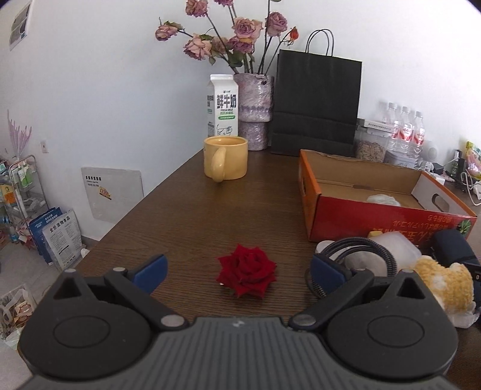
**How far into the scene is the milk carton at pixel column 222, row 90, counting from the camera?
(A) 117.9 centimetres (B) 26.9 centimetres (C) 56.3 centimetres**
C

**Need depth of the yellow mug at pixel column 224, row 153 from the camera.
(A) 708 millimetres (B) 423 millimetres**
B

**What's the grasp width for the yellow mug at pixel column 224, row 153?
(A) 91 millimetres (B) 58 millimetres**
A

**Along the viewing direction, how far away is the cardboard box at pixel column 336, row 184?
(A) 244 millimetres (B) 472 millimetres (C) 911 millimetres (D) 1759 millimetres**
B

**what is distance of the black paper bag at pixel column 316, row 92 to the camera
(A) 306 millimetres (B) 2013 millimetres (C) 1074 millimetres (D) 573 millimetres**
D

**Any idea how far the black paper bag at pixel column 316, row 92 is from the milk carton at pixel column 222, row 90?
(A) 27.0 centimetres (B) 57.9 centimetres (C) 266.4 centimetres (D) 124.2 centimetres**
A

